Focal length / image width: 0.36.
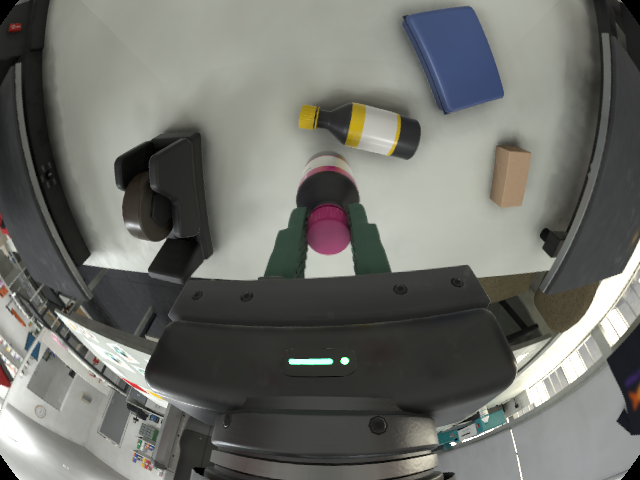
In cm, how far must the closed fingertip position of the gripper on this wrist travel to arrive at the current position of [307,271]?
24.8

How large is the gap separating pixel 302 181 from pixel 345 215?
53mm

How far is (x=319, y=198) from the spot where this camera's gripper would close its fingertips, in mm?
16

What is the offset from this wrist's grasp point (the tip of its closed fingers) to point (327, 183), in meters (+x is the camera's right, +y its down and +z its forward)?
(0.000, -0.026, 0.004)

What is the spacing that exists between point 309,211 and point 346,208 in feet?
0.09

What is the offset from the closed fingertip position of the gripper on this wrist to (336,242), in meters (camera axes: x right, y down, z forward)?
(0.004, 0.017, -0.019)

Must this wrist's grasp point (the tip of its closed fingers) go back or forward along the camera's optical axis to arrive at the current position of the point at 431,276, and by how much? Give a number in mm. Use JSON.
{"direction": "back", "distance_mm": 91}

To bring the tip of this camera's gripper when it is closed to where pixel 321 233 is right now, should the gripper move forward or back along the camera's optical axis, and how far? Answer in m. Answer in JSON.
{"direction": "back", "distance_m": 0.022}

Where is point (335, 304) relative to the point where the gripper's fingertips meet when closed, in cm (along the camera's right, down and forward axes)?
(-0.1, 3.5, -9.5)

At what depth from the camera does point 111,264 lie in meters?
0.42

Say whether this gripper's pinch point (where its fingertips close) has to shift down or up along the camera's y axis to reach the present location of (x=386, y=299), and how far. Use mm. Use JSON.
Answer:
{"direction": "down", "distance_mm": 34}

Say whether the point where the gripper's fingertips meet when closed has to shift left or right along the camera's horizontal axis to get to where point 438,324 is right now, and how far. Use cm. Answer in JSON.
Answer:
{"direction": "right", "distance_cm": 2.7}

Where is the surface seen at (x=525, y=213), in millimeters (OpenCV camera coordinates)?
(386, -50, 313)

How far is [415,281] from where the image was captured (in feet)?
0.23

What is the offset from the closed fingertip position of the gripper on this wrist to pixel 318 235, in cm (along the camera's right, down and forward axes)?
(-0.7, 1.3, -2.2)

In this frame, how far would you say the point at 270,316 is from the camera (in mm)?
66

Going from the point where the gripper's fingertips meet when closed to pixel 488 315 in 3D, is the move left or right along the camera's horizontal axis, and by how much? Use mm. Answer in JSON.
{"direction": "right", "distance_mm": 44}

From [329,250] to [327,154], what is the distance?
0.12m

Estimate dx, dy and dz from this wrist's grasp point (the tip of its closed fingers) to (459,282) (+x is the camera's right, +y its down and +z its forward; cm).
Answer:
(4.1, 3.0, -9.6)

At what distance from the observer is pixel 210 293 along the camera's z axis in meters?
0.08
